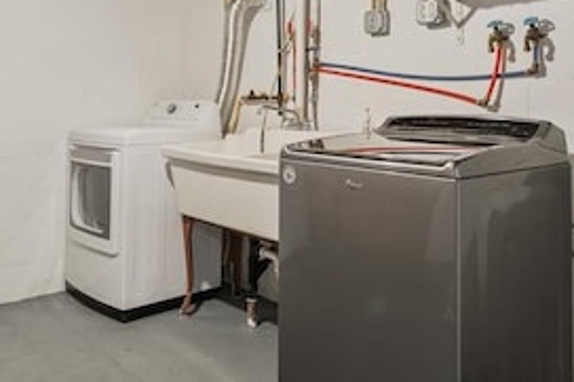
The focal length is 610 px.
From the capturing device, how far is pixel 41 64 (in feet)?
11.2

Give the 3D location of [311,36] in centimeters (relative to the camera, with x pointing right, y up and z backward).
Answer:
(12, 81, -312)

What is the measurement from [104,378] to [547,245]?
5.87ft

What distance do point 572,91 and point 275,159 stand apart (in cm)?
120

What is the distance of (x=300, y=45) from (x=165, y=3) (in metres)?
1.26

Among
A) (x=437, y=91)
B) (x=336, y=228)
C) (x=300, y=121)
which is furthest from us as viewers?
(x=300, y=121)

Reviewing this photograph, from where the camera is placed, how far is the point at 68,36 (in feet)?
11.5

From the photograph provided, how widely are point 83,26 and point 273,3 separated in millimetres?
1206

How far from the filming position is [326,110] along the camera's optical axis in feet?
10.2

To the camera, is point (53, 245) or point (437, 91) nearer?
point (437, 91)

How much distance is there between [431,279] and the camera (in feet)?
5.68

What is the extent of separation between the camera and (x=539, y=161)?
197cm

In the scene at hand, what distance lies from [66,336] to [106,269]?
1.30ft

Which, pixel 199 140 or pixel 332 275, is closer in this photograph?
pixel 332 275

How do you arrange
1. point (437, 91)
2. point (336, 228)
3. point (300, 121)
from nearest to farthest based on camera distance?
1. point (336, 228)
2. point (437, 91)
3. point (300, 121)

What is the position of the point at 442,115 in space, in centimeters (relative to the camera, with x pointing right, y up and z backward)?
(63, 33, -255)

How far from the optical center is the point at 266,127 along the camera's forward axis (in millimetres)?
3392

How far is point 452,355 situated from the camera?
1.72 m

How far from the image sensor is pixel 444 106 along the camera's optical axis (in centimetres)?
262

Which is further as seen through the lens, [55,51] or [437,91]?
[55,51]

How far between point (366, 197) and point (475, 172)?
32 centimetres

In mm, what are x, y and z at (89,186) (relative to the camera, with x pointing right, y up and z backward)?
(-1133, 32, -3394)

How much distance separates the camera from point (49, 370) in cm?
264
